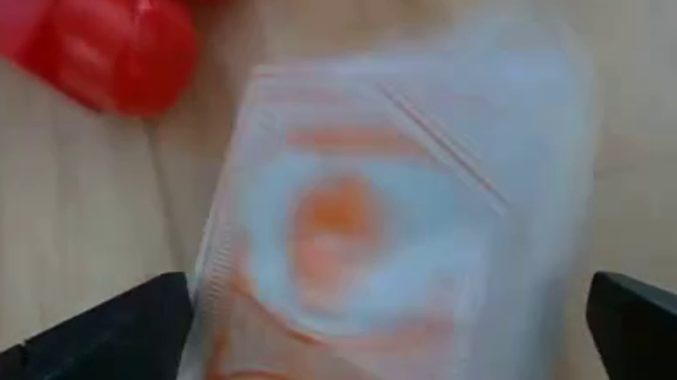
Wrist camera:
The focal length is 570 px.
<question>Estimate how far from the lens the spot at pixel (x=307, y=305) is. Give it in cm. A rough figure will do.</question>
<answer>10</answer>
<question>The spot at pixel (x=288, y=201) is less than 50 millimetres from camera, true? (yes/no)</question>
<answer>No</answer>
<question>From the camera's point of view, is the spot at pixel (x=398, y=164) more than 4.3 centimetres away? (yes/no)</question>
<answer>Yes</answer>
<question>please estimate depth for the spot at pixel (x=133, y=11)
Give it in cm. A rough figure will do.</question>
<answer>11</answer>
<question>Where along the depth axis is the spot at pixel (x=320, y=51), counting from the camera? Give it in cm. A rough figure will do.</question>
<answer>13</answer>
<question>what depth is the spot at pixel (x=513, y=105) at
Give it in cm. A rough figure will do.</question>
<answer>11</answer>
